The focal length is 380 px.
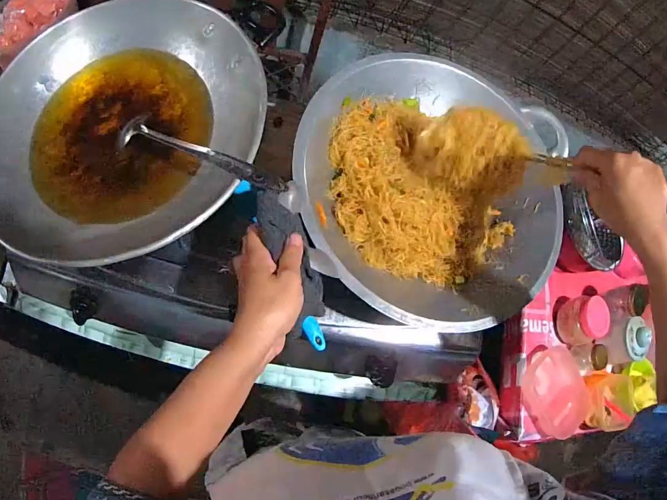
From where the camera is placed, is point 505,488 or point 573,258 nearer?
point 505,488

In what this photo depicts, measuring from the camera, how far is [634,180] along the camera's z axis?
0.25m

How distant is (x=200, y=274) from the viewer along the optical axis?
18.93 inches

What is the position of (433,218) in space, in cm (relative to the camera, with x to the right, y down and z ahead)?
(11.2, -3.4, 41.6)

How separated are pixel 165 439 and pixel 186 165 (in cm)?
30.0

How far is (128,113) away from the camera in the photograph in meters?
0.44

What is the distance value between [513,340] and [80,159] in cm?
79.0

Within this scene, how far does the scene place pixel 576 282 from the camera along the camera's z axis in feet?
2.50

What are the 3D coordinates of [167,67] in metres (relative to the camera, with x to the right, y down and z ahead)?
(-0.239, -0.254, 0.459)

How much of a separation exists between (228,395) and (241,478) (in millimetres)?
72

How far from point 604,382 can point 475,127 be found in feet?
1.99

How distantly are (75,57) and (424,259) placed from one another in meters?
0.56

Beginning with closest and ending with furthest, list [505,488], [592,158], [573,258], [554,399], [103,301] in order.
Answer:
[505,488]
[592,158]
[103,301]
[554,399]
[573,258]

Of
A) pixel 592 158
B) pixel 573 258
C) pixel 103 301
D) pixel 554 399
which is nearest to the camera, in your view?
pixel 592 158

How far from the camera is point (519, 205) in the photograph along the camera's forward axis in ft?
1.67

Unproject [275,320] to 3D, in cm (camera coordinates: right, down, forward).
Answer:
(-4.6, 5.6, 29.6)

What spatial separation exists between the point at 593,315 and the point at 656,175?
0.46m

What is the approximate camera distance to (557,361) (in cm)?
61.6

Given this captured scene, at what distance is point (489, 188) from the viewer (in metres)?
0.41

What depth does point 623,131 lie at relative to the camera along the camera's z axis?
4.107 feet

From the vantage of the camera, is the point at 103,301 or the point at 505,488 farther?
the point at 103,301

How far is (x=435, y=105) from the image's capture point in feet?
1.72
